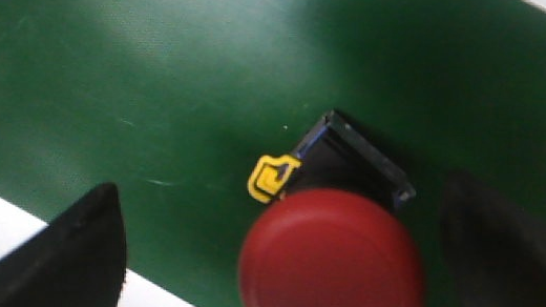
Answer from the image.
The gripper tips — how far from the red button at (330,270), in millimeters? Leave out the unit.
15
